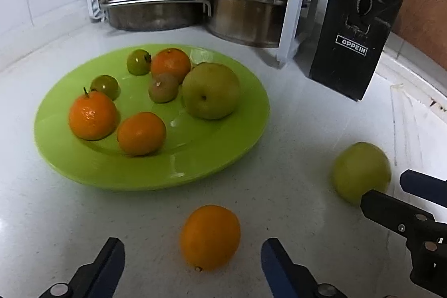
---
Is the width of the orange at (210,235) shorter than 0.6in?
No

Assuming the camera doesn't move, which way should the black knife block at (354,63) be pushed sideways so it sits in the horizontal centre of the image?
Left

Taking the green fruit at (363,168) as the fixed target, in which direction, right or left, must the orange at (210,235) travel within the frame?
Right

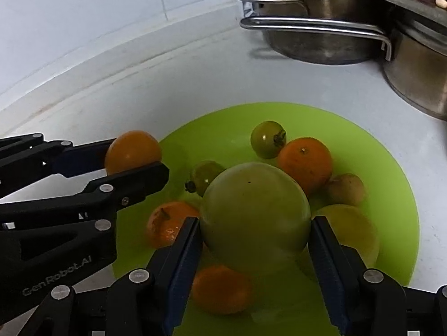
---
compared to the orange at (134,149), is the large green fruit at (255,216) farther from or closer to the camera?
Closer

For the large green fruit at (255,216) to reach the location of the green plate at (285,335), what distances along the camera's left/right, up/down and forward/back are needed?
Right 0.7in, down 3.1in, forward 1.2in

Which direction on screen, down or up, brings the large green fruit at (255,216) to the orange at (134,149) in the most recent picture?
Up

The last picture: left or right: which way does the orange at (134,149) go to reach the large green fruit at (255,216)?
Right

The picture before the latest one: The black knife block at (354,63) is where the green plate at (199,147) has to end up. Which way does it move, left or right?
Right

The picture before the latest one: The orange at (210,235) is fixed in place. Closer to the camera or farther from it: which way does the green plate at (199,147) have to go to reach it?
Closer

